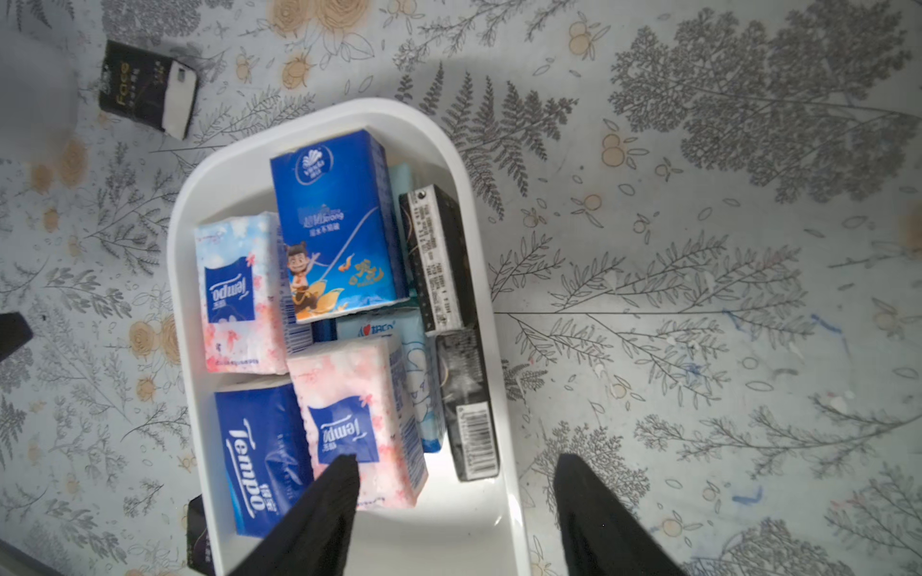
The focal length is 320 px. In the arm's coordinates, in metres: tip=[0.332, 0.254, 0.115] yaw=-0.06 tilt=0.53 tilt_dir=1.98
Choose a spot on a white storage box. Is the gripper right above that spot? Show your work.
White storage box: at (462, 531)
Where the gripper would land: (482, 421)
Offset right in the picture ≈ -0.024 m
Offset up in the picture ≈ -0.090 m
Picture right, in the arm's axes = (cos(yaw), sin(yaw)) = (cos(-0.06), sin(-0.06)) = (0.998, -0.060)
Picture up, in the arm's axes = (-sin(yaw), cos(yaw)) = (0.060, 0.998)
Move = offset right × picture right + offset up × picture up = -0.024 × (0.998, -0.060) + (-0.090) × (0.060, 0.998) = (-0.029, -0.088) m
Goal = tip + move = (0.332, 0.254) + (-0.029, -0.088) = (0.303, 0.166) m
Length of the move = √((-0.029)² + (-0.088)²) = 0.093 m
Lined up (within 0.02 m)? 0.093 ≥ 0.02, so no
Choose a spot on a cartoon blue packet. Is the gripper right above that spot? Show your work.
Cartoon blue packet: at (331, 178)
Where the gripper would land: (482, 421)
Offset right in the picture ≈ -0.068 m
Offset up in the picture ≈ 0.096 m
Picture right, in the arm's axes = (cos(yaw), sin(yaw)) = (cos(-0.06), sin(-0.06)) = (0.998, -0.060)
Picture up, in the arm's axes = (-sin(yaw), cos(yaw)) = (0.060, 0.998)
Move = offset right × picture right + offset up × picture up = -0.068 × (0.998, -0.060) + 0.096 × (0.060, 0.998) = (-0.062, 0.100) m
Goal = tip + move = (0.332, 0.254) + (-0.062, 0.100) = (0.270, 0.354) m
Length of the move = √((-0.062)² + 0.100²) = 0.118 m
Lined up (within 0.02 m)? 0.118 ≥ 0.02, so no
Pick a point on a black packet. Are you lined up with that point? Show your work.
Black packet: at (149, 87)
Where the gripper would land: (482, 421)
Offset right in the picture ≈ -0.239 m
Offset up in the picture ≈ 0.179 m
Picture right, in the arm's axes = (cos(yaw), sin(yaw)) = (cos(-0.06), sin(-0.06)) = (0.998, -0.060)
Picture up, in the arm's axes = (-sin(yaw), cos(yaw)) = (0.060, 0.998)
Move = offset right × picture right + offset up × picture up = -0.239 × (0.998, -0.060) + 0.179 × (0.060, 0.998) = (-0.228, 0.193) m
Goal = tip + move = (0.332, 0.254) + (-0.228, 0.193) = (0.104, 0.447) m
Length of the move = √((-0.228)² + 0.193²) = 0.299 m
Lined up (within 0.02 m)? 0.299 ≥ 0.02, so no
